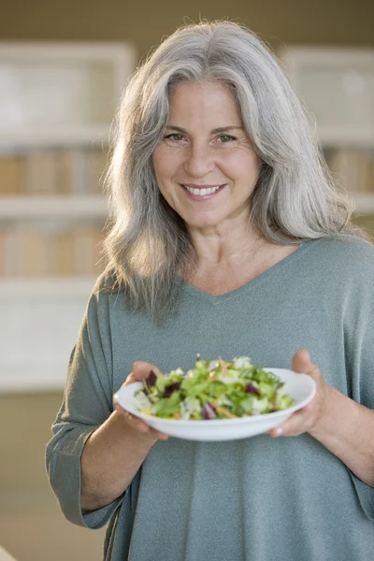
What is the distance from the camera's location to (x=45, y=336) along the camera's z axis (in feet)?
17.5

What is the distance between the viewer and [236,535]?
1.66 metres

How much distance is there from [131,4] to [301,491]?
393 cm

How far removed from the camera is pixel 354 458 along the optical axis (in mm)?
1607

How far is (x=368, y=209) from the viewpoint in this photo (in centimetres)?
514

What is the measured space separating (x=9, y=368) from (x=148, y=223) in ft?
11.5

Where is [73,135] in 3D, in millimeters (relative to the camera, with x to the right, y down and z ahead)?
(-625, -800, 4988)

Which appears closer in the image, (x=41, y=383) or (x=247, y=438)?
(x=247, y=438)

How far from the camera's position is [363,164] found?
16.9 feet

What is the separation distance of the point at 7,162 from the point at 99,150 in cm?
52

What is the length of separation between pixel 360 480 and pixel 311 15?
3905 mm

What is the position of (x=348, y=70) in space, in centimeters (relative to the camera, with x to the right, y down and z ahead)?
(92, -119, 515)

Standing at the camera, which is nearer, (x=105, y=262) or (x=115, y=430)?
(x=115, y=430)

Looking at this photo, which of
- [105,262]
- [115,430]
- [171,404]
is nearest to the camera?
[171,404]

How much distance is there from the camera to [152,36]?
16.6 feet

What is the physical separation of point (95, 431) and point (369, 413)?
1.69 feet

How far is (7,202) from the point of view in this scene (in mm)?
4988

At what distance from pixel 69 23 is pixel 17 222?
1.14m

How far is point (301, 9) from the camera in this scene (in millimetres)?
5066

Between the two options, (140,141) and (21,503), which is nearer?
(140,141)

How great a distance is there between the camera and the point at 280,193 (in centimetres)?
179

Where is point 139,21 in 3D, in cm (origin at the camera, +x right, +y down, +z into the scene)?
(-26, -144, 505)

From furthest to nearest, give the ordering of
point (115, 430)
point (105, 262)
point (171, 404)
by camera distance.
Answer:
point (105, 262) > point (115, 430) > point (171, 404)
